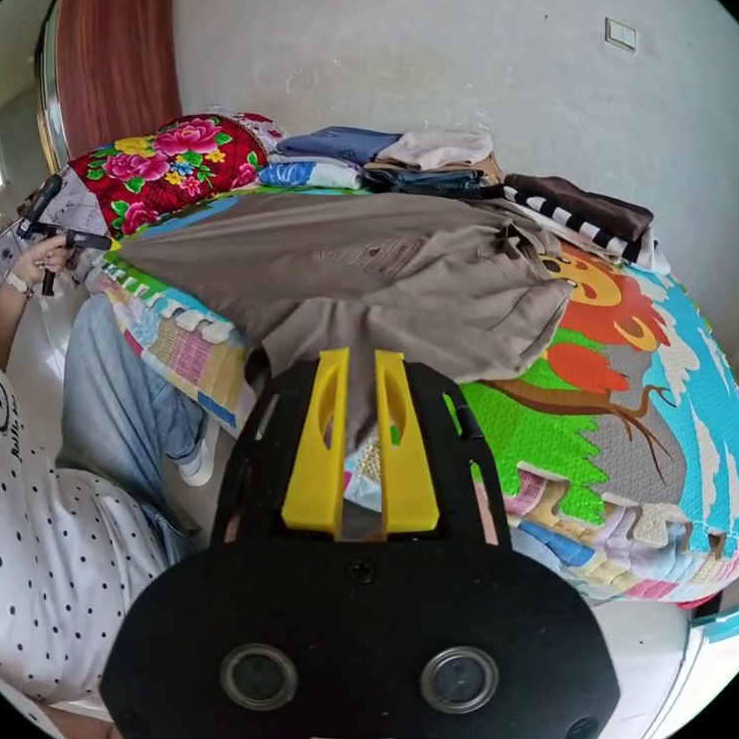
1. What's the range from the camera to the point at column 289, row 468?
0.070 meters.
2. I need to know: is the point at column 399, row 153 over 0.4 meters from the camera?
Yes.
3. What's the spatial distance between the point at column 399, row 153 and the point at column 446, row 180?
0.178 meters.
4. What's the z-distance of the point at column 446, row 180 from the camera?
0.682 meters.
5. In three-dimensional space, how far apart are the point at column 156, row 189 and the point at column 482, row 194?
1.071 meters.
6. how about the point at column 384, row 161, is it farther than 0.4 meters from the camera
Yes.
